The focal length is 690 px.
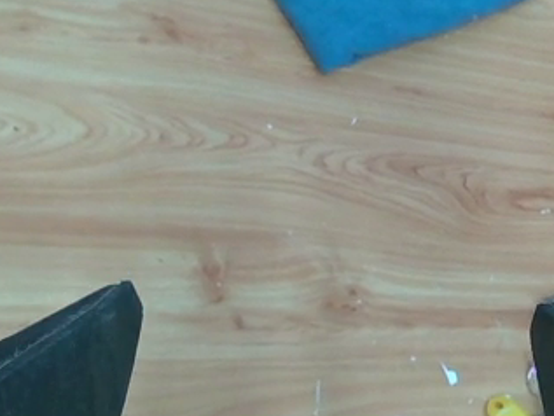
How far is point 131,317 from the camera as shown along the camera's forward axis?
150 mm

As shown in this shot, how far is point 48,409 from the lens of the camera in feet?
0.354

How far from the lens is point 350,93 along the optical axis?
19.84 inches

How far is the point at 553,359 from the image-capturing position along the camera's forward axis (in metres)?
0.129

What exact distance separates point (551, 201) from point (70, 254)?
13.90 inches

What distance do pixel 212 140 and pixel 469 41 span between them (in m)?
0.243

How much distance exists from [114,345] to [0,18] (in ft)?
1.233

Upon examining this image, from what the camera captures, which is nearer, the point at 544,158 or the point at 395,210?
the point at 395,210

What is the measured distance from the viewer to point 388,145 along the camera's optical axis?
49.6cm

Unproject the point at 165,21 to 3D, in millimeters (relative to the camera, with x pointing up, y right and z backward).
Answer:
(129, -77, -484)

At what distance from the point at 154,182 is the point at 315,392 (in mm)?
164

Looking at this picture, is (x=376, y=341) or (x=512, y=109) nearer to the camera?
(x=376, y=341)

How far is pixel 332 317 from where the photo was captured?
43.5cm

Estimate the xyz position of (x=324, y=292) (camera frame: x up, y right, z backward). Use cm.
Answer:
(-5.5, 3.1, -44.0)

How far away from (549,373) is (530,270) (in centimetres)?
38.1

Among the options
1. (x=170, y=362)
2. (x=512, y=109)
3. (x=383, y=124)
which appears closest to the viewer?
(x=170, y=362)

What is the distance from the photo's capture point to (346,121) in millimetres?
494

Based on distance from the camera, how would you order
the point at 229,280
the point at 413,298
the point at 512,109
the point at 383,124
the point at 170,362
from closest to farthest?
1. the point at 170,362
2. the point at 229,280
3. the point at 413,298
4. the point at 383,124
5. the point at 512,109

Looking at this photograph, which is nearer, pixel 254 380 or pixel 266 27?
pixel 254 380

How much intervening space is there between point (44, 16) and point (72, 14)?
18 mm

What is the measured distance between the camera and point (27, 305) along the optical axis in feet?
1.280

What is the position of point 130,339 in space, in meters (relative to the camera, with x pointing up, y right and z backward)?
(-0.028, -0.031, -0.148)

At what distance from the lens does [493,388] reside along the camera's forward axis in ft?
1.459
